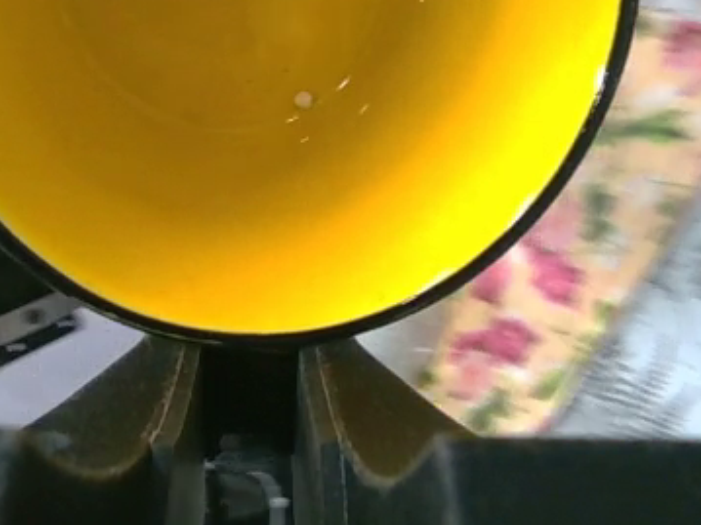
Input: Is it pixel (530, 414) or pixel (409, 246) that's closer to the camera?
Output: Pixel (409, 246) is closer to the camera.
Input: Which has the lower depth value, pixel (461, 151) or pixel (41, 395)?
Output: Pixel (461, 151) is closest.
Input: Which is the closer of the two, pixel (571, 291) or pixel (373, 436)?
Output: Pixel (373, 436), I think.
